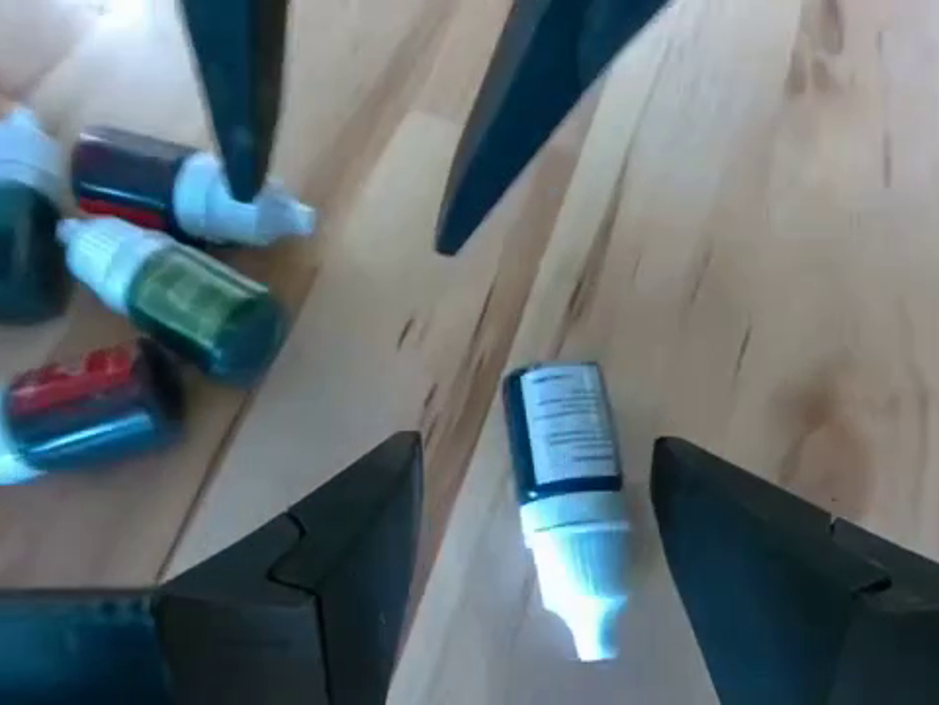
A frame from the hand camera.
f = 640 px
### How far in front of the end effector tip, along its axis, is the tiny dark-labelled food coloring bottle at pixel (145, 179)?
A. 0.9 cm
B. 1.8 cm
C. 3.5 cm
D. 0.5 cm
C

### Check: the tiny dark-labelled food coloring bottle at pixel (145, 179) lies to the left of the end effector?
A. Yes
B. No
A

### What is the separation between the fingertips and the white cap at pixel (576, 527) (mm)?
12 mm

